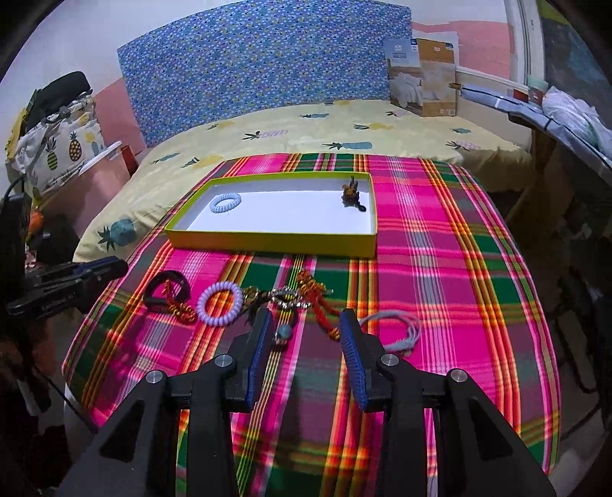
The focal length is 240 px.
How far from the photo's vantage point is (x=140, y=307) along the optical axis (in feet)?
0.768

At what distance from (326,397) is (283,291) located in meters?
0.108

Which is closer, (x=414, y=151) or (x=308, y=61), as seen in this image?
(x=414, y=151)

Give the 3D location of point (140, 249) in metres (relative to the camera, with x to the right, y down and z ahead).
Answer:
(-0.266, -0.012, 0.315)

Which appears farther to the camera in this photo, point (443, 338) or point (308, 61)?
point (308, 61)

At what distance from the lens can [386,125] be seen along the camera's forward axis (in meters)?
0.905

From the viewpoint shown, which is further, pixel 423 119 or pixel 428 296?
pixel 423 119

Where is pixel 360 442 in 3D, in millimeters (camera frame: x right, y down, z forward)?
(40, 131, 124)

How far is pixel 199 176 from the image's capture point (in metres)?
0.666

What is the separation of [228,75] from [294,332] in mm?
1513

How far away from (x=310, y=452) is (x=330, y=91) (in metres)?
1.666

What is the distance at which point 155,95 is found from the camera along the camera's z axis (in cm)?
99.3

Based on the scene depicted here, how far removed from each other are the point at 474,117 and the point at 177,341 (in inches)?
64.63

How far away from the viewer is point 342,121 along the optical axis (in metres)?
0.992

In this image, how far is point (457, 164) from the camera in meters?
0.633

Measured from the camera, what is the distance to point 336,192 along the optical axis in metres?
0.357

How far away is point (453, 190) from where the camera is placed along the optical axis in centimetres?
33.8

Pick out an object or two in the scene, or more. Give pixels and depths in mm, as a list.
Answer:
- table (440, 268): 231 mm
